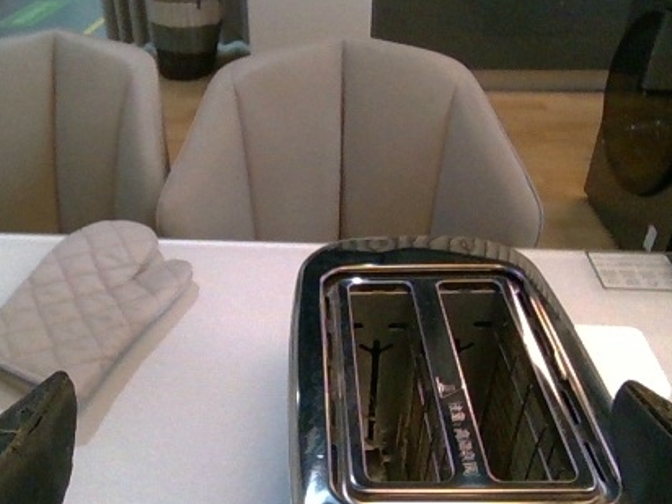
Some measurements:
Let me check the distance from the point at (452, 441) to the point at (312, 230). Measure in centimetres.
About 65.6 centimetres
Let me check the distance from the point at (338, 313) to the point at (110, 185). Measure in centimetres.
About 67.6 centimetres
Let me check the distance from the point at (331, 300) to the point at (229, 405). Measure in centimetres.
About 22.4 centimetres
